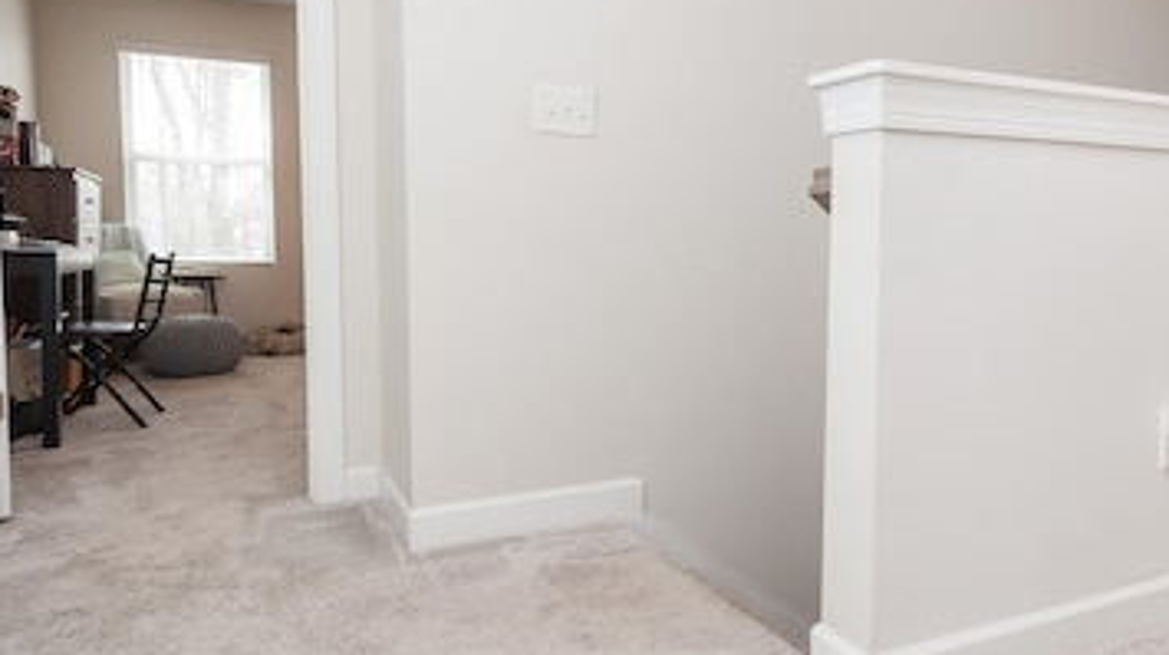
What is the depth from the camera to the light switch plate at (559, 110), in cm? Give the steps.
Edges: (530, 110), (596, 110)
Real size parallel to the image plane ≈ 16.8 cm
Size in pixels = 596 - 530 = 66 px
Focal length ≈ 850 px
Distance = focal length * real size / size in pixels = 850 * 16.8 / 66 = 216.4 cm
